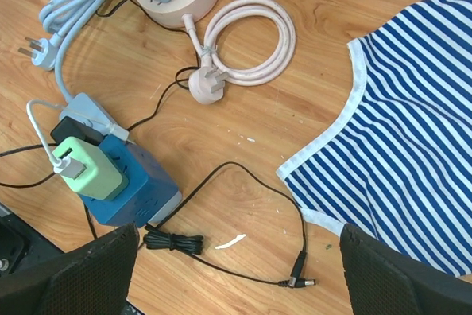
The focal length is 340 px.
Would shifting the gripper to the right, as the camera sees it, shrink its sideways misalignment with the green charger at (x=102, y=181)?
no
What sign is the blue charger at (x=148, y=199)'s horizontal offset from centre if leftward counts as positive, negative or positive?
positive
